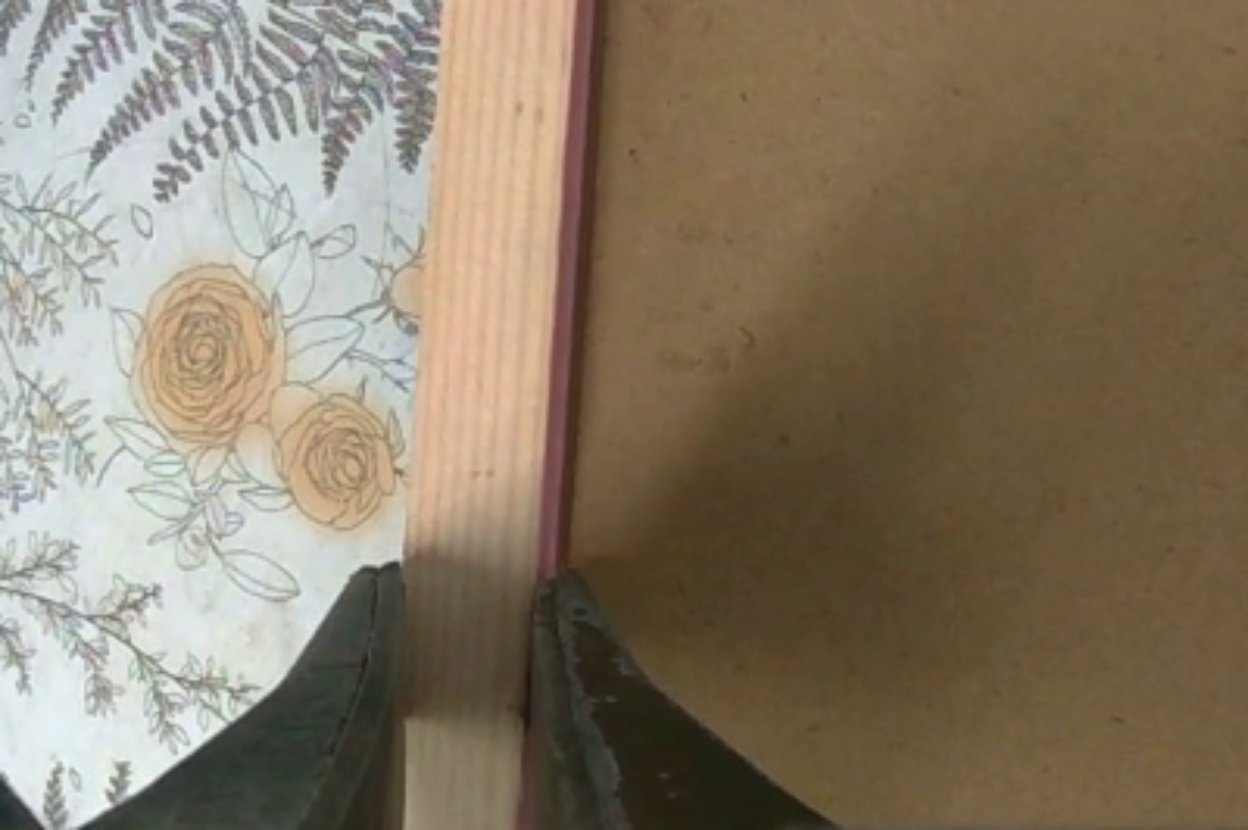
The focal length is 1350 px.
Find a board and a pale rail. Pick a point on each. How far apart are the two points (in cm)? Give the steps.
Board: at (1171, 294), depth: about 13.8 cm
Pale rail: at (510, 138), depth: about 14.5 cm
Difference across the image: about 7.0 cm
Depth difference = 14.5 - 13.8 = 0.7 cm
Distance = sqrt(difference across the image^2 + depth difference^2) = sqrt(7.0^2 + 0.7^2) = 7.0 cm
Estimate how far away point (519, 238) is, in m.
0.145
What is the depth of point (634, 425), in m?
0.153
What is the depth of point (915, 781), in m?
0.142
